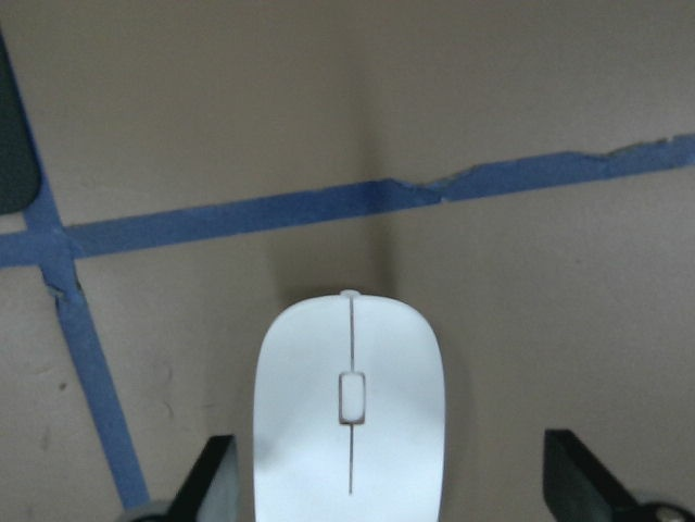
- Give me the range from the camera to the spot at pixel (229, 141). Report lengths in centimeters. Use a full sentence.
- The camera sees the spot at pixel (229, 141) at a depth of 14.4 centimeters.
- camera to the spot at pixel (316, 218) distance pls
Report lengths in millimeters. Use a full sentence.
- From where the picture was taken, the spot at pixel (316, 218) is about 152 millimeters away.
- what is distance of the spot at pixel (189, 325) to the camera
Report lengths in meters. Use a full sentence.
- In this image, the depth of the spot at pixel (189, 325) is roughly 0.160 meters.
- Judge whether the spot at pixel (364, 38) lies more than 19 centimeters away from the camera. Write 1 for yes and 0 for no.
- 0
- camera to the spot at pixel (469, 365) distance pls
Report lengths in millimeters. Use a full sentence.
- From the lens, the spot at pixel (469, 365) is about 171 millimeters away.
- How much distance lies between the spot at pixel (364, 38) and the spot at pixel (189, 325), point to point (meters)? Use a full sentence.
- The actual distance between the spot at pixel (364, 38) and the spot at pixel (189, 325) is close to 0.100 meters.
